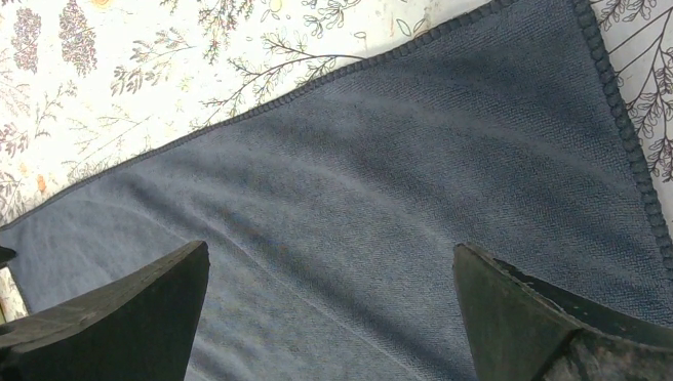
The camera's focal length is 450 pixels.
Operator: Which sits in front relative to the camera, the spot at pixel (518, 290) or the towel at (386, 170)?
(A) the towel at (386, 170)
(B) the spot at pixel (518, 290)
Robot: (B)
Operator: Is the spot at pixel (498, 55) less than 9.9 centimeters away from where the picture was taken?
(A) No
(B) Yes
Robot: (A)
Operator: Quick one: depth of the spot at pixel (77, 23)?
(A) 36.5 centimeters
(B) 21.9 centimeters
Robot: (A)
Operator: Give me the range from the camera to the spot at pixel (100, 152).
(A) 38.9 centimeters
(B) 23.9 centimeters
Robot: (A)
